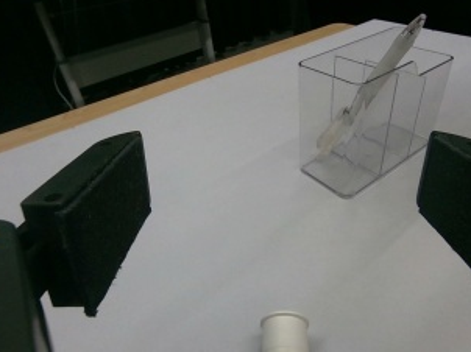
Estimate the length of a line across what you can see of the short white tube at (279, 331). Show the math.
True size ~ 2.4 cm
Edges: (262, 331), (308, 331)
Size in pixels = 308 - 262 = 46 px
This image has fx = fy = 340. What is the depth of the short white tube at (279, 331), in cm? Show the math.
Depth = focal length * true size / size in pixels = 340 * 2.4 / 46 = 17.7 cm
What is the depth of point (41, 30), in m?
1.49
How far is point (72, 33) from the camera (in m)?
1.82
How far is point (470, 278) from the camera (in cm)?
21.7
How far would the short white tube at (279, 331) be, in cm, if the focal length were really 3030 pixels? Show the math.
Depth = focal length * true size / size in pixels = 3030 * 2.4 / 46 = 158.1 cm
